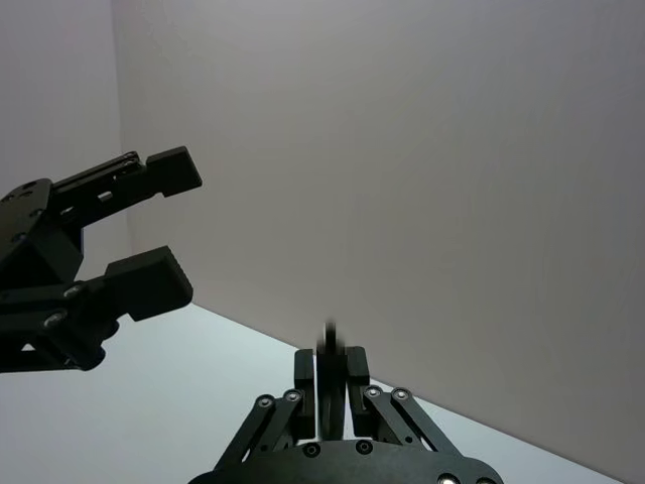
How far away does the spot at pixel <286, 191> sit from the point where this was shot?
62.3 centimeters.

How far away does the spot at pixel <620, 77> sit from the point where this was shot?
34.3 centimeters.

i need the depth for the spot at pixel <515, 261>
42.7 centimeters.

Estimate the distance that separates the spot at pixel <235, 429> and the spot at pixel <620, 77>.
53.6 centimeters.

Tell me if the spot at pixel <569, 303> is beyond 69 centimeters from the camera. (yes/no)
No.

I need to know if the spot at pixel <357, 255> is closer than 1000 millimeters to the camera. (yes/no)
Yes.

